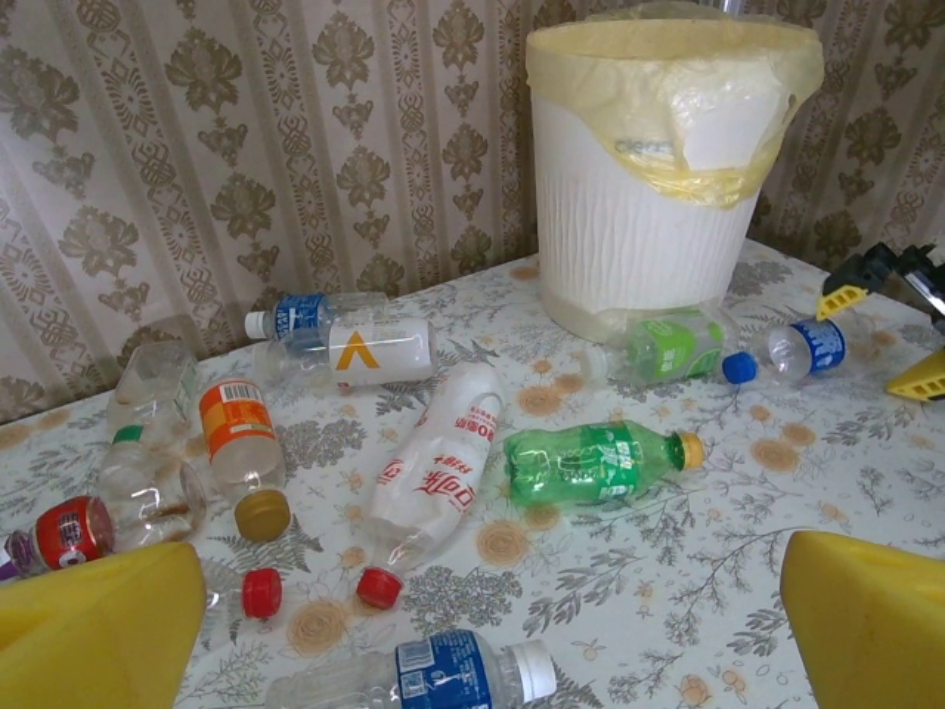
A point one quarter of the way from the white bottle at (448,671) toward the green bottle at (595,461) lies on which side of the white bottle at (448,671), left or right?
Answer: right
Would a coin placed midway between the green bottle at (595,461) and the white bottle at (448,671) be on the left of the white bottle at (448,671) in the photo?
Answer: no
